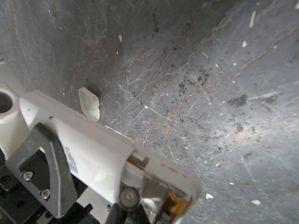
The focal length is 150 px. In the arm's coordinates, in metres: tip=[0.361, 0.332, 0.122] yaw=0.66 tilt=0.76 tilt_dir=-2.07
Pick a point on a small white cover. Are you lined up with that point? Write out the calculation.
Small white cover: pixel (89, 105)
Going straight down, the gripper lands at: (194, 121)
Gap right in the picture ≈ -0.175 m
Gap up in the picture ≈ -0.057 m (as if seen from straight overhead; perspective puts the point's pixel above the landing spot)
Picture right, in the arm's axes = (cos(yaw), sin(yaw)) = (cos(0.66), sin(0.66)) = (0.790, 0.613)
Picture up, in the arm's axes = (-sin(yaw), cos(yaw)) = (-0.613, 0.790)
Move = gap right × picture right + gap up × picture up = -0.175 × (0.790, 0.613) + (-0.057) × (-0.613, 0.790) = (-0.103, -0.152) m
New position = tip + move = (0.361, 0.332) + (-0.103, -0.152) = (0.258, 0.180) m
Length of the move = √((-0.103)² + (-0.152)²) = 0.184 m
Lined up (within 0.02 m)? 0.184 ≥ 0.02, so no
